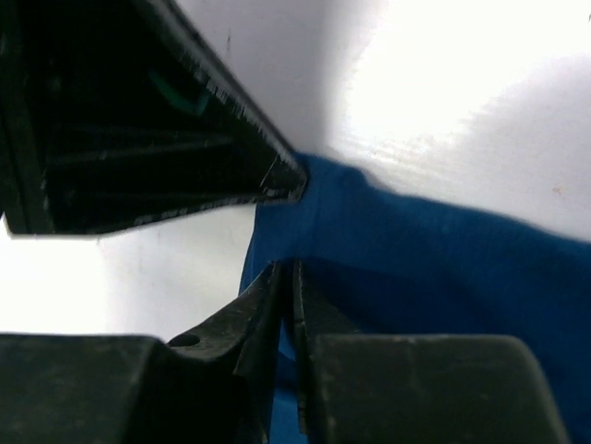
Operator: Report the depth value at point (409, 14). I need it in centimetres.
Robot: 10.8 centimetres
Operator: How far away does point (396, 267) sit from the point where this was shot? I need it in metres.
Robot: 0.128 metres
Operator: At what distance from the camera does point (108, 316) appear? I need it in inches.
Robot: 8.4 inches
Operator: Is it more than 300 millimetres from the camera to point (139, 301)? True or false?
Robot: false
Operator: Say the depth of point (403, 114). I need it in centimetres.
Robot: 11.6 centimetres
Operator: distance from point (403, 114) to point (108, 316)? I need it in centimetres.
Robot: 19.0 centimetres
